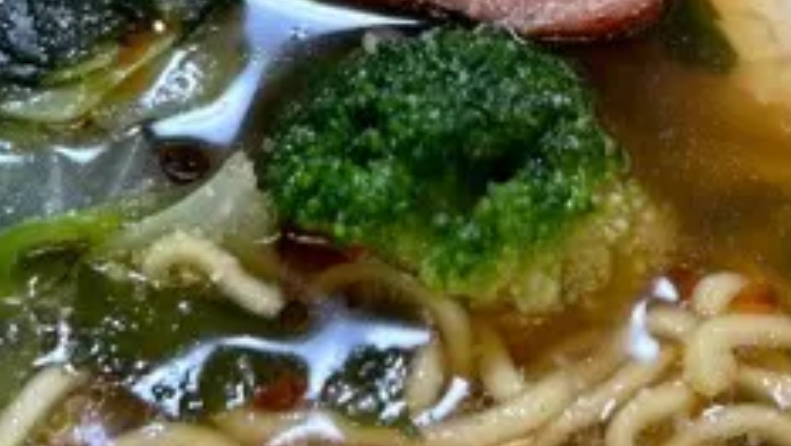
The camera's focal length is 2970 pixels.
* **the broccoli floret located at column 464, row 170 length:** 3.8 centimetres
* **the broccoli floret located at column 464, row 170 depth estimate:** 28.4 centimetres
